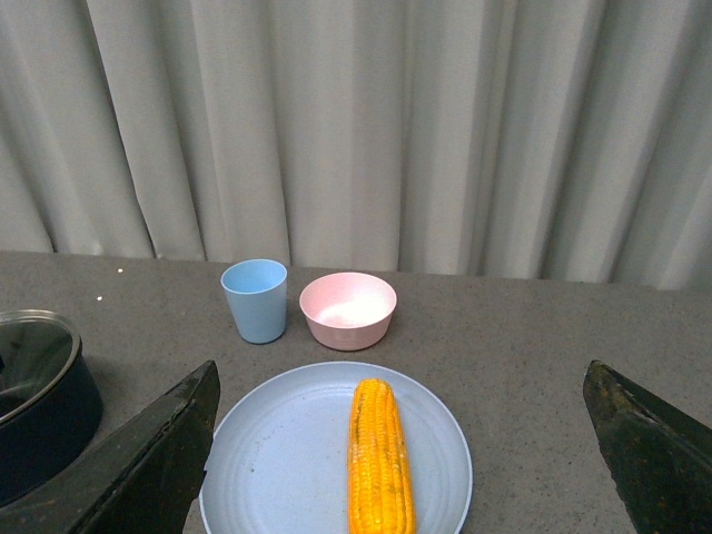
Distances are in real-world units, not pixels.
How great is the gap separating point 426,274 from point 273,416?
0.35 meters

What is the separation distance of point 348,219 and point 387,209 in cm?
6.0

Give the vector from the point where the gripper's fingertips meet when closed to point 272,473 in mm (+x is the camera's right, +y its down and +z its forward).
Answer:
(-82, 154, 285)

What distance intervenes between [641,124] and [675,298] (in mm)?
257

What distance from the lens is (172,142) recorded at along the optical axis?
0.62 m

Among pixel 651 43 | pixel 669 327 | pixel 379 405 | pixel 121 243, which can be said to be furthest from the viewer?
pixel 121 243

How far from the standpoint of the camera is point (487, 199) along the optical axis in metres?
0.67

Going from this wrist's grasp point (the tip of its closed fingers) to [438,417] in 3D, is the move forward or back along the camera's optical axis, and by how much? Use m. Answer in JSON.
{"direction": "forward", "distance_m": 0.313}

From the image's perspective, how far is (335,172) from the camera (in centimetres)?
62.5

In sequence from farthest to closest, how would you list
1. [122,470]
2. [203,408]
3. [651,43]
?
[651,43], [203,408], [122,470]

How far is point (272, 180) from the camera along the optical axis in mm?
640

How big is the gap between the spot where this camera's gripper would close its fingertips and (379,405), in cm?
31.2

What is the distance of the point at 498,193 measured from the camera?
2.184 feet

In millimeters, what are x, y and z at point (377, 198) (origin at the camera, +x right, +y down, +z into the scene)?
(31, -107, 646)

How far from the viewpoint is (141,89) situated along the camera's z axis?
56.9 cm

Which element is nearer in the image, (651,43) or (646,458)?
(646,458)

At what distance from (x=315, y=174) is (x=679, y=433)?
598mm

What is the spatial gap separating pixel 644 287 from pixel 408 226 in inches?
14.33

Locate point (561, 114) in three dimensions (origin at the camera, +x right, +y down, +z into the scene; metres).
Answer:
(0.261, -0.202, 0.561)

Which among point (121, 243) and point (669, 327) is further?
point (121, 243)

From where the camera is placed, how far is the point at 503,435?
16.79 inches

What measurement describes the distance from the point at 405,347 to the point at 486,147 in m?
0.31

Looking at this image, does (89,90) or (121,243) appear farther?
(121,243)

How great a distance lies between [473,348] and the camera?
538mm

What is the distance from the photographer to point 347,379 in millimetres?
467

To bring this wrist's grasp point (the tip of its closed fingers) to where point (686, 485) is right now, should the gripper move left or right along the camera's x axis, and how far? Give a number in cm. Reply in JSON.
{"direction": "right", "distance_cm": 4.6}

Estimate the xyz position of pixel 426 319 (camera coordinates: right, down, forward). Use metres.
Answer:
(0.093, 0.063, 0.592)
